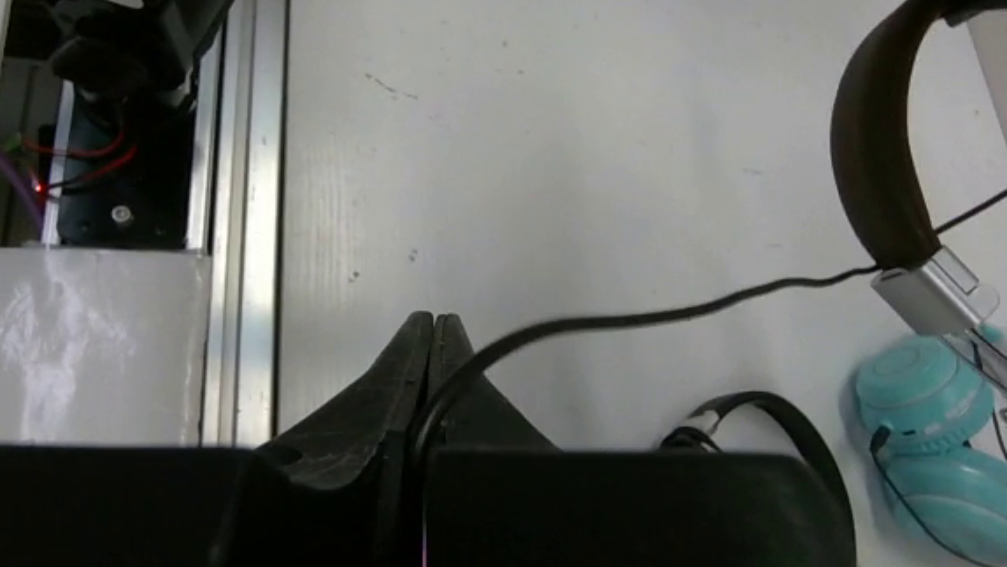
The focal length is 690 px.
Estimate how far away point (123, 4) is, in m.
0.29
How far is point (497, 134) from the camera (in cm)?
50.1
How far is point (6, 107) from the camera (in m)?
0.40
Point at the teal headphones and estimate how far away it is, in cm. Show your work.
Position in the image: (927, 401)
Edges: (912, 338), (958, 556)
Size in pixels = √((958 − 912)² + (556 − 338)²) = 223 px
Physical size ≈ 14.8 cm
Distance from the camera = focal length × physical size / size in pixels = 690 × 14.8 / 223 = 45.8 cm
